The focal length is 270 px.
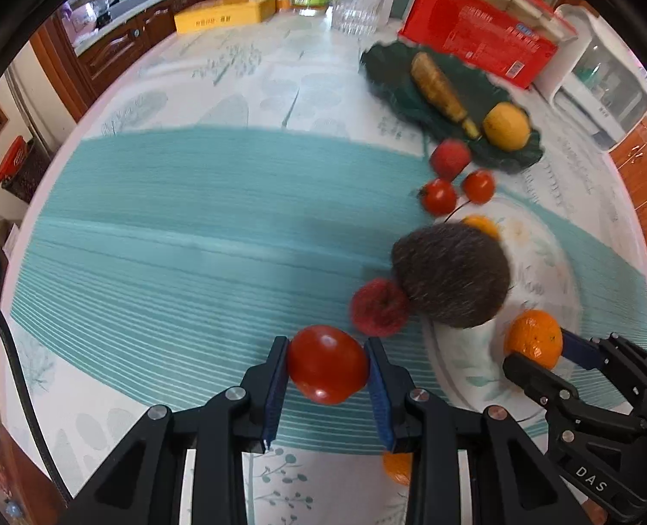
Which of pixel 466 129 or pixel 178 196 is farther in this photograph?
pixel 466 129

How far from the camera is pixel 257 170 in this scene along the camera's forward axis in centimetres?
18.8

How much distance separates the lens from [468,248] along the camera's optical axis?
118mm

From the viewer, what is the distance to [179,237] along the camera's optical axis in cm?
16.5

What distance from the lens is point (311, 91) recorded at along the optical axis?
23.0 centimetres

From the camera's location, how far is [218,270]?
0.159 meters

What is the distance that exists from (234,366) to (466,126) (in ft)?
0.962

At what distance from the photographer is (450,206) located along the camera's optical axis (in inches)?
6.82

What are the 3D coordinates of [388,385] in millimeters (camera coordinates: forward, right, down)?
(80, 22, 41)

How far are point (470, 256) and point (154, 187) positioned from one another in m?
0.227

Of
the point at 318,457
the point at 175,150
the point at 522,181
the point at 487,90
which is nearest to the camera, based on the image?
the point at 318,457

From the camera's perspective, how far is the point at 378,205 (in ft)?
0.608

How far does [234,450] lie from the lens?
0.051m

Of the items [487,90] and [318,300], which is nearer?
[318,300]

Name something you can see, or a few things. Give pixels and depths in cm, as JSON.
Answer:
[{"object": "red tomato", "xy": [324, 369], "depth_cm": 9.6}]

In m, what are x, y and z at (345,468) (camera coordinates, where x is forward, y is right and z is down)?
(0.123, 0.013, 0.123)

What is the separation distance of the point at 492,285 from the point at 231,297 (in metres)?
0.149

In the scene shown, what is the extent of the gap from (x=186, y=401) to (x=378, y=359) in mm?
119
